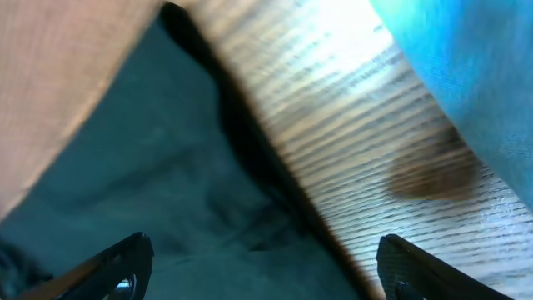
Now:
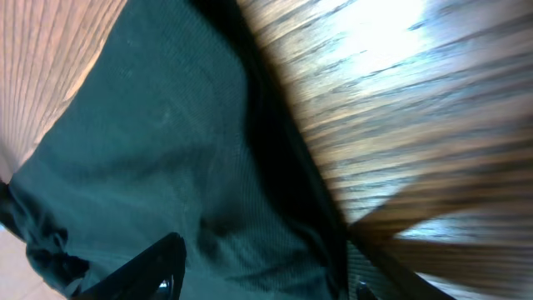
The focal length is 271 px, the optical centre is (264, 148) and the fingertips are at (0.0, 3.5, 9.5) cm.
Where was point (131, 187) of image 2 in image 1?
[125, 205]
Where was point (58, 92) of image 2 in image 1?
[55, 133]
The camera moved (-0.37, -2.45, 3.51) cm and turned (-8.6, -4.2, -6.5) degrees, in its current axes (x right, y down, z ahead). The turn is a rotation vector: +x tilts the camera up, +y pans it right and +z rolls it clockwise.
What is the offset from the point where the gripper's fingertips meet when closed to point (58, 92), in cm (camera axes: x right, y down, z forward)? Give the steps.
In image 1: (55, 133)
Lens distortion: small
Corrected for the turn = (55, 133) rotated by (8.6, 4.2, 6.5) degrees = (85, 71)
Shift in x = 85 - 58 = 27 px
Pixels from centre = 85 - 264 = -179 px
Depth = (focal length * move right - pixels from centre * move ahead) / shift = (271 * (-0.37) - (-179) * 3.51) / 27 = (-100.27 - (-628.29)) / 27 = 528.02 / 27 = 19.6 cm
Right of the camera: about -15.1 cm
Down from the camera: about -4.1 cm
Offset = (right, down, depth) - fingertips = (-15.1, -4.1, 19.6) - (0.0, 3.5, 9.5) = (-15.1, -7.6, 10.1) cm
Would closing now pinch that exact spot? no
